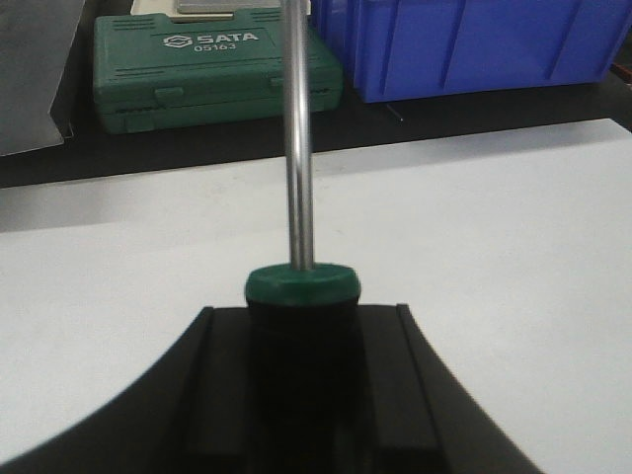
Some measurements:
Tell me how far into the scene the surface at (266, 131) sits, measured from the camera. Use a full sentence.
=> Relative to the camera, the surface at (266, 131) sits at a depth of 0.715 meters.
Need depth of the surface at (226, 291) from the camera. Use a full sentence.
=> In this image, the depth of the surface at (226, 291) is roughly 0.515 meters.
From this vantage point, how far off is the surface at (615, 111)? Use a full sentence.
=> Relative to the camera, the surface at (615, 111) sits at a depth of 0.840 meters.
Depth estimate for the surface at (178, 186), please. Use a full sentence.
=> From where the picture was taken, the surface at (178, 186) is about 0.651 meters away.
Quick one: depth of the surface at (425, 42)? Use a full sentence.
=> Relative to the camera, the surface at (425, 42) sits at a depth of 0.713 meters.
